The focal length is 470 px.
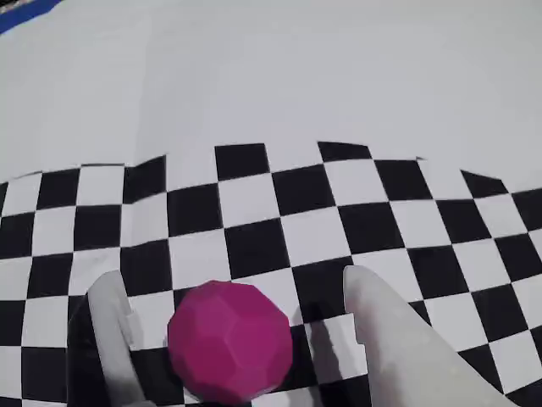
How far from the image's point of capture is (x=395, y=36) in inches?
9.74

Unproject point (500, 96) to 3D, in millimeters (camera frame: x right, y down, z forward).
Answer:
(104, -56, 221)

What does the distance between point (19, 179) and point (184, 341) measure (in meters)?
0.13

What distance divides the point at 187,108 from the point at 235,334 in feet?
0.41

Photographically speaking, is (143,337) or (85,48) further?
(85,48)

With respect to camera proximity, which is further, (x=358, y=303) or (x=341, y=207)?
(x=341, y=207)

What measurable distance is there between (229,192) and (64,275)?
70mm

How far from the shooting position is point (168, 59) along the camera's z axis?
225 mm

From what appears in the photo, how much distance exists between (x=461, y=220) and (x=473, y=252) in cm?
1.4

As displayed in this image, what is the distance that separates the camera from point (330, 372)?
12.8 cm

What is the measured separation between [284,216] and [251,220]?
0.038ft

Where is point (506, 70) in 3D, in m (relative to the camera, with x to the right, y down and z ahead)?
(0.118, -0.076, 0.238)

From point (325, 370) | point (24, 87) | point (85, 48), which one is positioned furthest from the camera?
point (85, 48)

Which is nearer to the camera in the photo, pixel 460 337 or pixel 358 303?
pixel 358 303

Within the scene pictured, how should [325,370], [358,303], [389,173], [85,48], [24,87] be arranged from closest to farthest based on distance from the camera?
1. [358,303]
2. [325,370]
3. [389,173]
4. [24,87]
5. [85,48]

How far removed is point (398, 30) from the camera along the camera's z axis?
25.2cm

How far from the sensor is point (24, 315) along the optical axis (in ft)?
0.43

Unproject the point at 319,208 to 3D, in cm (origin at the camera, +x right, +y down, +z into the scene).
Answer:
(0.5, 0.2, 16.3)

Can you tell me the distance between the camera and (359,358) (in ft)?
0.43

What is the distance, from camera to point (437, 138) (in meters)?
0.20

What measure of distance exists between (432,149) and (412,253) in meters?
0.06

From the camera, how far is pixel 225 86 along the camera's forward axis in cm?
21.0

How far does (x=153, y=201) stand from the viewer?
167 mm
